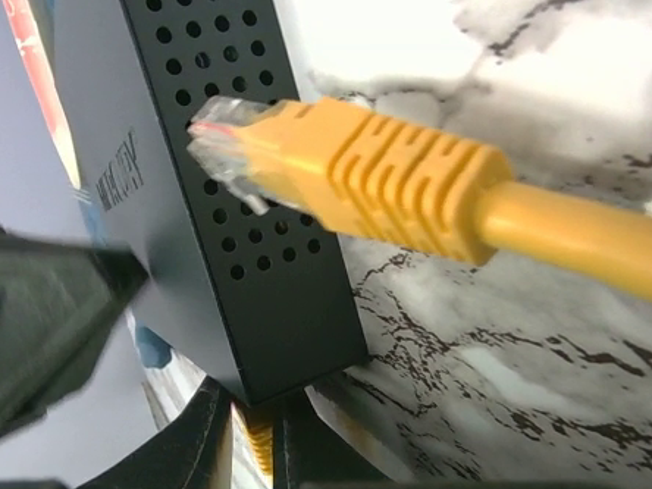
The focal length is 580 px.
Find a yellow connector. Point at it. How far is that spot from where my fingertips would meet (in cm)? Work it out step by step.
Where the fingertips would meet: at (256, 382), depth ≈ 14.9 cm
Yellow connector: at (379, 176), depth ≈ 5.3 cm
Forward = object depth - fingertip depth = 5.3 - 14.9 = -9.6 cm
Right of the fingertips ≈ 1.5 cm
Down from the fingertips ≈ -3.2 cm
Distance = √(forward² + right² + down²) = √((-9.6)² + 1.5² + (-3.2)²) = 10.2 cm
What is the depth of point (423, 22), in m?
0.067
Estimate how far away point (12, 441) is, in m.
0.683
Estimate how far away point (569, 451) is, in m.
0.069
